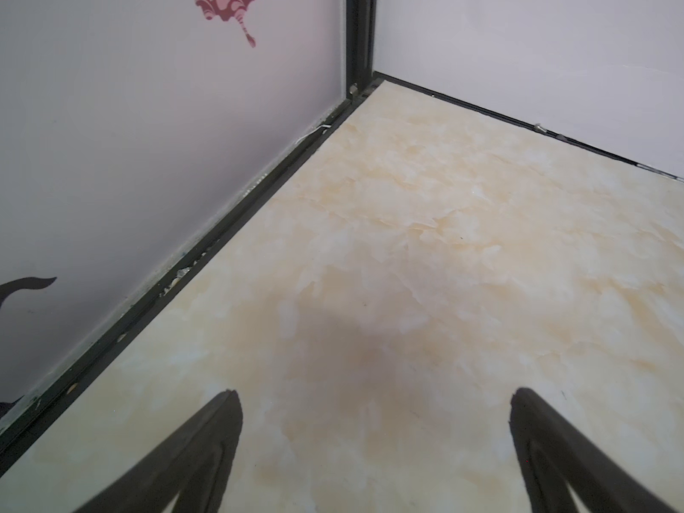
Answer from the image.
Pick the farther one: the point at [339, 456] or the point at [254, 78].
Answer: The point at [254, 78].
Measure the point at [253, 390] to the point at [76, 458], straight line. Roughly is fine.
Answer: 88 millimeters.
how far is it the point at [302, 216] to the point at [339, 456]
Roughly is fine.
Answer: 167 millimeters.
